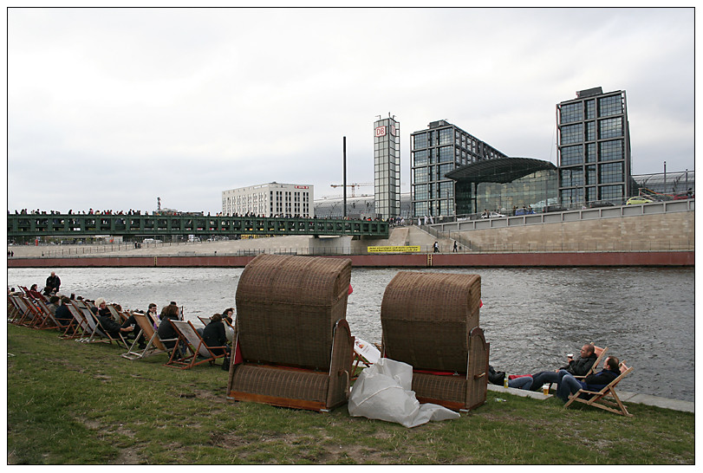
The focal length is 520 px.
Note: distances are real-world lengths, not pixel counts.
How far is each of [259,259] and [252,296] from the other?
0.59m

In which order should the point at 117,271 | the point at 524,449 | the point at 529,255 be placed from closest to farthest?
the point at 524,449
the point at 529,255
the point at 117,271

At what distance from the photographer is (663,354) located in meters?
13.6

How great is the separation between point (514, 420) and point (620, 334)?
1285 cm

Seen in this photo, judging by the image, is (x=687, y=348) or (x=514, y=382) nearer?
(x=514, y=382)

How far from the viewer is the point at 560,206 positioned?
64.4m

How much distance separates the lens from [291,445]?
16.4 ft

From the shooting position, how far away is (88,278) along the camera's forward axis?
54562 millimetres

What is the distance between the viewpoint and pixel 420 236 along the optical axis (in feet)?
246

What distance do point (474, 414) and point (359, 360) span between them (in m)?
2.94

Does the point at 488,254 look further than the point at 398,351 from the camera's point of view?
Yes

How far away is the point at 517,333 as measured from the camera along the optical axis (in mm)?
17188

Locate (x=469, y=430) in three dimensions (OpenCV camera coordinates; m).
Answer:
(1.27, 2.10, 5.57)

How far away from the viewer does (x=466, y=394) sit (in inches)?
251

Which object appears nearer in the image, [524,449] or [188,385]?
[524,449]

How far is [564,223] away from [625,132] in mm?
26819

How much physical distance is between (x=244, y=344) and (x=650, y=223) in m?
60.7

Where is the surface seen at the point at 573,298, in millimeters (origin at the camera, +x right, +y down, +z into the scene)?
(11703, 3269, 27188)

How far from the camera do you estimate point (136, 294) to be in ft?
120

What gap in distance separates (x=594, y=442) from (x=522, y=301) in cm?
2124

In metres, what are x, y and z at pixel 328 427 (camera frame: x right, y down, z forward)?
(-0.24, 2.07, 5.58)

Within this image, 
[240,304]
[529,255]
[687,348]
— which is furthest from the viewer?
[529,255]

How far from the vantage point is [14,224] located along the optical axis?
50.6 m
